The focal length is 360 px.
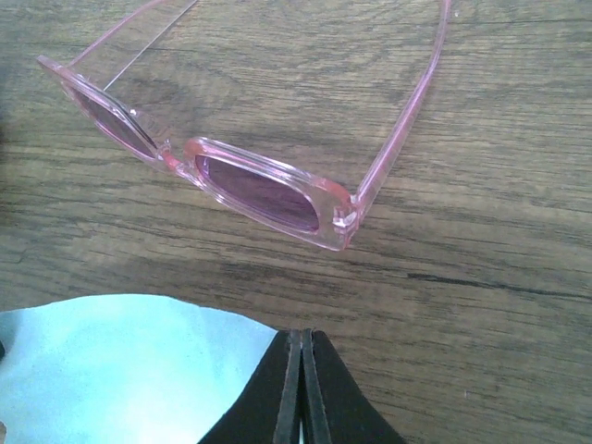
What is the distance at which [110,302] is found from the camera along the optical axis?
0.134 metres

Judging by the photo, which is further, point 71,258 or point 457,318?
point 71,258

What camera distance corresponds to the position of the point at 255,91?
0.169m

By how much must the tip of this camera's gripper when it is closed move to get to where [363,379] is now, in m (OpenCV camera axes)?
(0.022, 0.020, 0.028)

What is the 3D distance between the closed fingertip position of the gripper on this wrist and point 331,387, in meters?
0.032

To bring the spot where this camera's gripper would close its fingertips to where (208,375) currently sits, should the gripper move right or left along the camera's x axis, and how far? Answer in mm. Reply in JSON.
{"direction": "left", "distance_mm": 30}

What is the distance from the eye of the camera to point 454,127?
5.61 inches

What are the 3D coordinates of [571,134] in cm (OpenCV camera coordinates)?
(10.2, -3.2, 13.2)

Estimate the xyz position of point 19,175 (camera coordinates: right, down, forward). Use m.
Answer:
(-0.144, -0.024, 0.187)

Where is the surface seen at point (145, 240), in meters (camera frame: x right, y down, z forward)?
(-0.066, 0.008, 0.159)

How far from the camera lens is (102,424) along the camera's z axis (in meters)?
0.125

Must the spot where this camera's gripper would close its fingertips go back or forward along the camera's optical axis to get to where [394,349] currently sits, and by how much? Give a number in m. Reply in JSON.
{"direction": "forward", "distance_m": 0.029}

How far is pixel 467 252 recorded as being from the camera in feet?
0.420

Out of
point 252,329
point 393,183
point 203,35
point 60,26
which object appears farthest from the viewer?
point 60,26

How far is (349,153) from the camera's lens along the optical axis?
149 mm

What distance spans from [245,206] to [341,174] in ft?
0.139

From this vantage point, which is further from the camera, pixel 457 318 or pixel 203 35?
pixel 203 35

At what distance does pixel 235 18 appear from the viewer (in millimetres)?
186

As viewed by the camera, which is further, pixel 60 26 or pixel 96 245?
pixel 60 26

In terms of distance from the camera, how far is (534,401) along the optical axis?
4.37 inches

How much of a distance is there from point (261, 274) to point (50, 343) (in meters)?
0.081

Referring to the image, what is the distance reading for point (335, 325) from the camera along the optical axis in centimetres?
13.1

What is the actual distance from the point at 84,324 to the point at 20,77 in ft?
0.547

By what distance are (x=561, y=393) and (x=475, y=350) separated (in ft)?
0.085

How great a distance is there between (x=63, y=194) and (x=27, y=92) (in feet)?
0.252

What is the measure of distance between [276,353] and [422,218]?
0.272 ft

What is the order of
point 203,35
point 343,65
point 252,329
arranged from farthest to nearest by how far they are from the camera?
1. point 203,35
2. point 343,65
3. point 252,329
